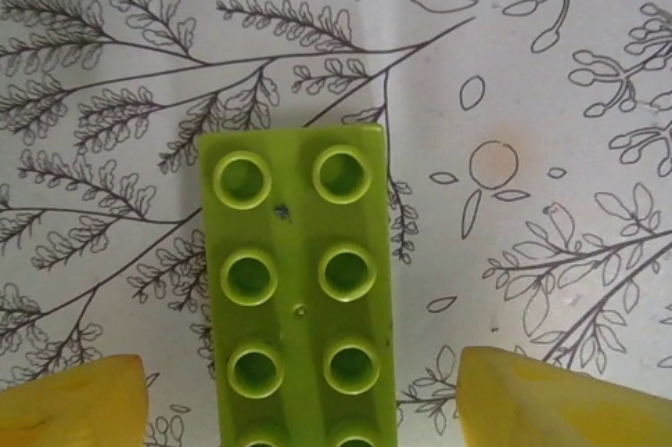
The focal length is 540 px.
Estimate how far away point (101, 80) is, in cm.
10.0
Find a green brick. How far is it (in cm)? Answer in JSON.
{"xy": [294, 197], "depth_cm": 9.0}
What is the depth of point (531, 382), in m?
0.08
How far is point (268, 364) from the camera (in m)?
0.09
